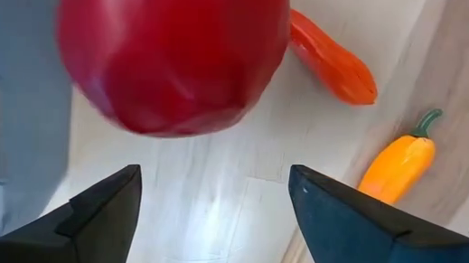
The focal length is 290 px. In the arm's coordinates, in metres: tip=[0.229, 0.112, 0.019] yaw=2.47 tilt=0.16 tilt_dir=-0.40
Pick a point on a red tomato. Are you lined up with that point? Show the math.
Red tomato: pixel (173, 46)
Going straight down, the gripper lands at: (224, 142)
Error right in the image ≈ -0.010 m
Error up in the image ≈ 0.052 m
Image right, in the arm's axes = (cos(yaw), sin(yaw)) = (cos(2.47), sin(2.47)) = (-0.783, 0.622)
Image up, in the arm's axes = (-sin(yaw), cos(yaw)) = (-0.622, -0.783)
Move = error right × image right + error up × image up = -0.010 × (-0.783, 0.622) + 0.052 × (-0.622, -0.783) = (-0.025, -0.047) m
Target = tip + move = (0.229, 0.112) + (-0.025, -0.047) = (0.204, 0.065) m
Length of the move = √((-0.025)² + (-0.047)²) = 0.053 m
Lined up (within 0.02 m)? 0.053 ≥ 0.02, so no
